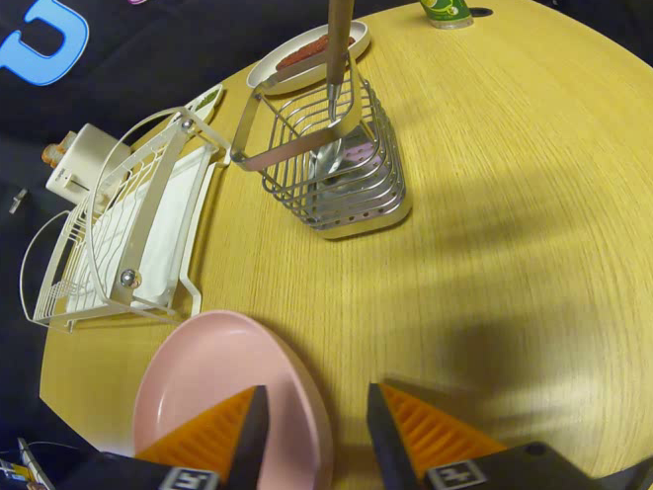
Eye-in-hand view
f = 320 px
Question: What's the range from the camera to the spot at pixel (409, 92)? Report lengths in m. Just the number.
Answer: 0.284

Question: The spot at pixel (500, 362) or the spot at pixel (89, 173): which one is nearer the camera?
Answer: spot at pixel (500, 362)

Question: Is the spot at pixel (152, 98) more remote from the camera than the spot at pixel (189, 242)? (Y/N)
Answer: Y

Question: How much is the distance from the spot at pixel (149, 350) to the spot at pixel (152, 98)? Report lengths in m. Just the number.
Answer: 0.722

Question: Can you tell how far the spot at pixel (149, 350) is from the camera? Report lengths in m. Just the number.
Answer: 0.298

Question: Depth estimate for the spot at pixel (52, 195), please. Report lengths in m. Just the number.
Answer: 0.854

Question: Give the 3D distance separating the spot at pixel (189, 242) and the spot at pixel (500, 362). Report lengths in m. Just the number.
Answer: 0.304

